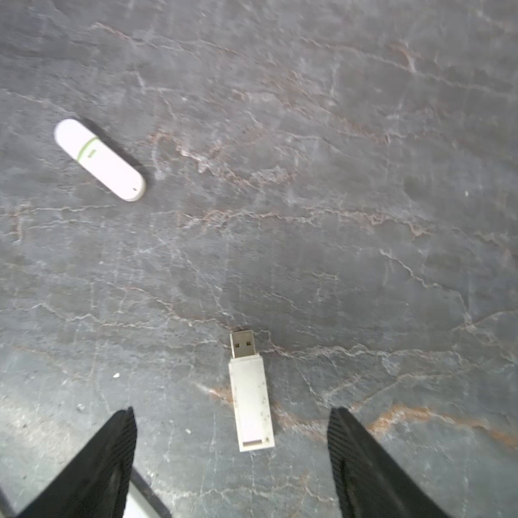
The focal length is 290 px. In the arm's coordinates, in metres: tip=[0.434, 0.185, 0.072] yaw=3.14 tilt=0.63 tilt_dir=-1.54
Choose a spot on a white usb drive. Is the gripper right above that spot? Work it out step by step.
White usb drive: pixel (251, 390)
Spot straight below the gripper: (236, 383)
Gap right in the picture ~ 0.007 m
Gap up in the picture ~ -0.003 m
Picture right, in the arm's axes = (cos(yaw), sin(yaw)) = (cos(3.14), sin(3.14)) = (-1.000, 0.002)
Picture up, in the arm's axes = (-sin(yaw), cos(yaw)) = (-0.002, -1.000)
Move = gap right * picture right + gap up * picture up = 0.007 * (-1.000, 0.002) + (-0.003) * (-0.002, -1.000) = (-0.007, 0.003) m
Goal = tip + move = (0.434, 0.185) + (-0.007, 0.003) = (0.427, 0.188) m
Distance to move = sqrt((-0.007)**2 + 0.003**2) = 0.008 m
Lined up (within 0.02 m)? 0.008 < 0.02, so yes
